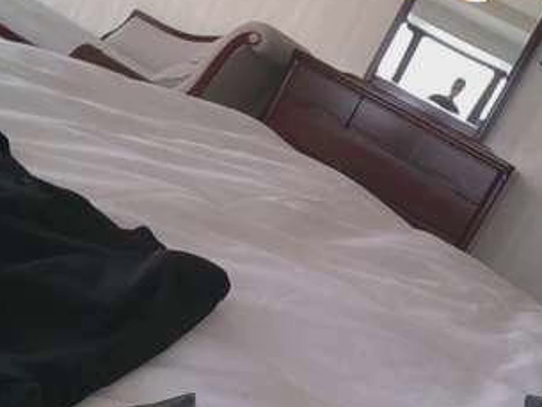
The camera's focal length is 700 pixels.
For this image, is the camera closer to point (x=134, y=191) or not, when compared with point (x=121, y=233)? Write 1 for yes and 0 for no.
0
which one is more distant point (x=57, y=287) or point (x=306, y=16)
point (x=306, y=16)
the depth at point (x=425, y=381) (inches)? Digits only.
25.0
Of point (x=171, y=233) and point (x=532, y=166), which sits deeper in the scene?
point (x=532, y=166)
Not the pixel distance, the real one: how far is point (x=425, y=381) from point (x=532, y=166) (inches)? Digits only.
118.2
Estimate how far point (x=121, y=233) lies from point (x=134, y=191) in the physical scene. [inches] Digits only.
5.1
